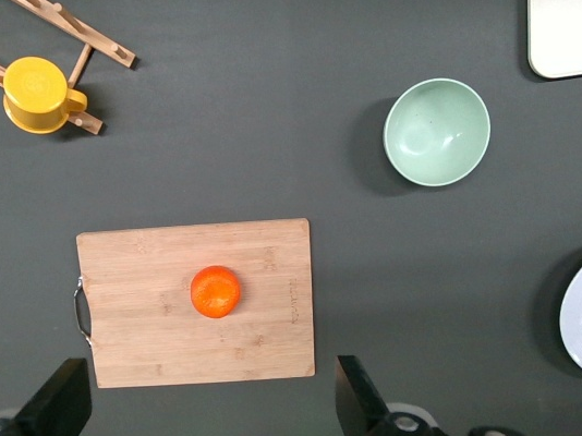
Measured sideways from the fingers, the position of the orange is 2.6 cm to the left.
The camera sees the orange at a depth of 55.7 cm.
